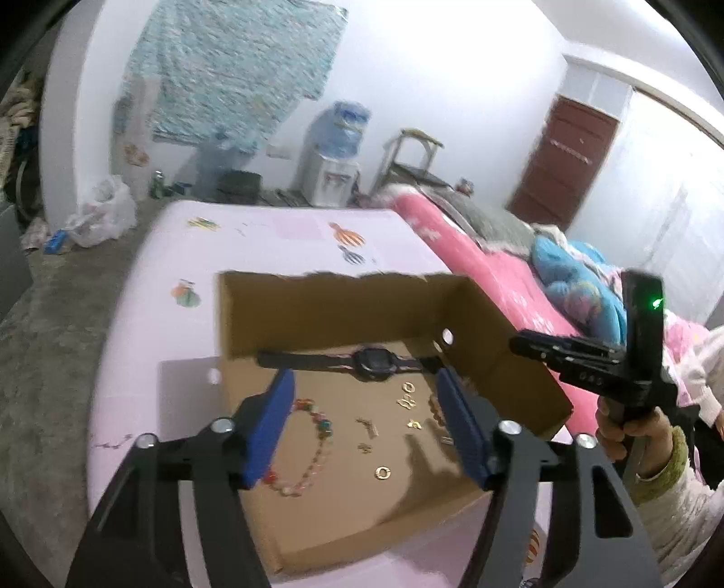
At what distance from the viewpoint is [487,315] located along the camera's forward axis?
31.5cm

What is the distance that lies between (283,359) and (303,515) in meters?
0.17

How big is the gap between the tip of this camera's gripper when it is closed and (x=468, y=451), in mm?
64

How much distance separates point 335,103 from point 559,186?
2155mm

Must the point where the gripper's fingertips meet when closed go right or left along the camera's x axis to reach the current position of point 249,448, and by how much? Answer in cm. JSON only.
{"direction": "left", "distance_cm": 3.3}

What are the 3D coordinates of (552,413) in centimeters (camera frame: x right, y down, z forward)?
(20.2, 11.5, 23.1)

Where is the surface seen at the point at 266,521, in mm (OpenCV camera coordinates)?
(-78, 176, 167)

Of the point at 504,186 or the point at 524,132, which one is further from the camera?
the point at 504,186

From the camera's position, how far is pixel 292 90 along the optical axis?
4.266 feet

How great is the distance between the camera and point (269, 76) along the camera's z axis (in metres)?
1.18

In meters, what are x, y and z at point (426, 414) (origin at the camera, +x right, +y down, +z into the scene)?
(0.074, 0.125, 0.301)

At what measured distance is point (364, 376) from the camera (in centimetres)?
31.6

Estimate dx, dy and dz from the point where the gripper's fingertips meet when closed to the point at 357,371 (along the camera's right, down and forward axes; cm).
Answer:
(-0.6, 4.0, 18.5)

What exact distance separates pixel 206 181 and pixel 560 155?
303.2 centimetres

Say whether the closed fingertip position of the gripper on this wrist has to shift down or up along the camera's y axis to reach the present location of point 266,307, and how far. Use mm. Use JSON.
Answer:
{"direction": "up", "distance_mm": 33}

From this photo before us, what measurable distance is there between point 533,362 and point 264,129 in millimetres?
1842

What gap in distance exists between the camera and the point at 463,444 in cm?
8.3

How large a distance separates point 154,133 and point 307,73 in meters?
1.01

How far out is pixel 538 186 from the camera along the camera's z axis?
2226 millimetres

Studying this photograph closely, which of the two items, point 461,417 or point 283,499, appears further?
point 283,499

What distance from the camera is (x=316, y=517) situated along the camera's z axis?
18.4 centimetres

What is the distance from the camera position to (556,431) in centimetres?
19.5

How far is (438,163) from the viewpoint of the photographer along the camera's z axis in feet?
6.69

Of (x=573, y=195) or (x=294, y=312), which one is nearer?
(x=294, y=312)

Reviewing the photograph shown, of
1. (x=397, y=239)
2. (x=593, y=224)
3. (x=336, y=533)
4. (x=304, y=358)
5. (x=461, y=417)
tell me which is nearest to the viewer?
(x=461, y=417)

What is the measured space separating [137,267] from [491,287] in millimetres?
627

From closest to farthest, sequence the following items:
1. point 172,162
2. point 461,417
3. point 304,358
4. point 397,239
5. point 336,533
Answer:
point 461,417 < point 336,533 < point 304,358 < point 397,239 < point 172,162
